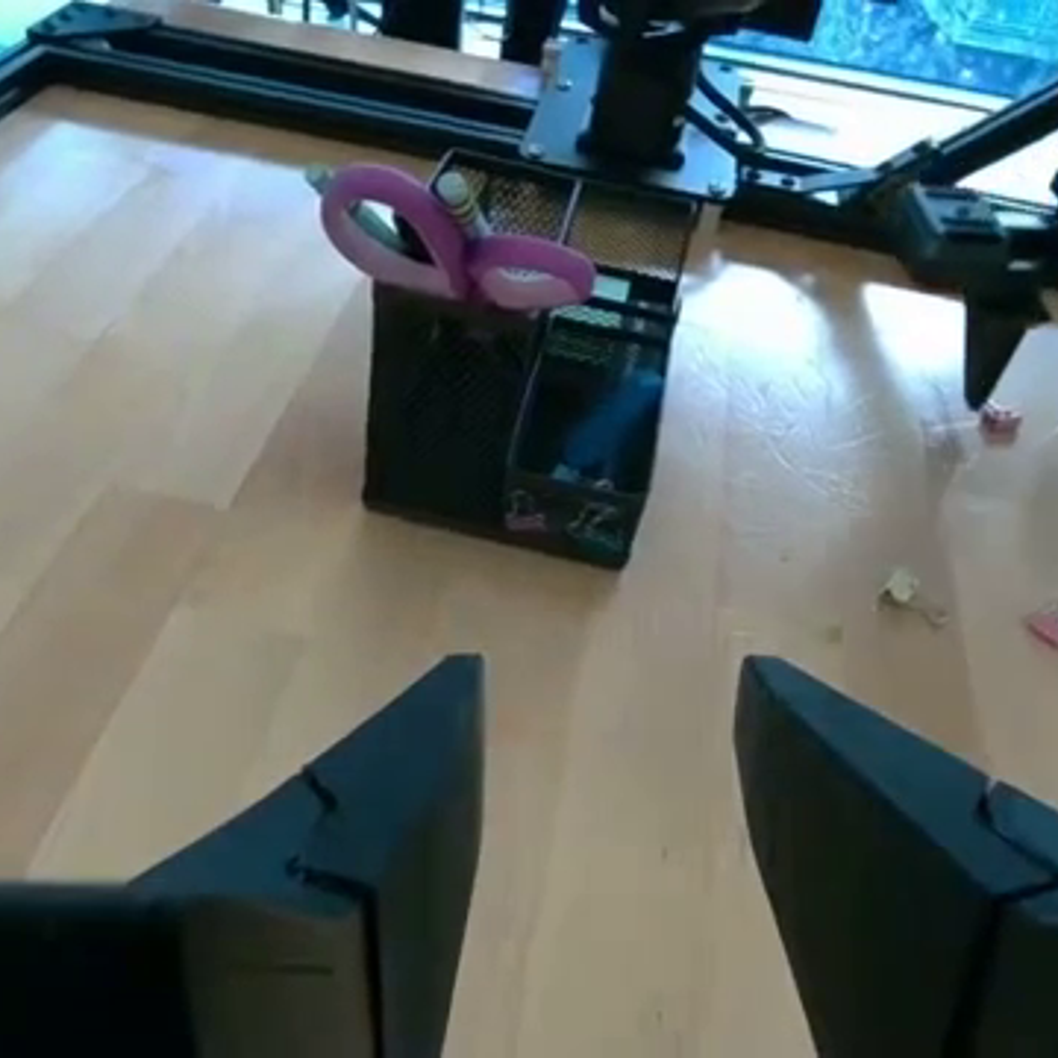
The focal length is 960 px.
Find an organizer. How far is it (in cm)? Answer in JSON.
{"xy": [518, 395], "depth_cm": 32.2}
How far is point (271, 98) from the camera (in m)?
0.573
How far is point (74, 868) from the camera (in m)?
0.261
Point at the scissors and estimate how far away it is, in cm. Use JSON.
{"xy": [518, 274], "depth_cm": 26.3}
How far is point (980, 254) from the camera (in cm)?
37.1
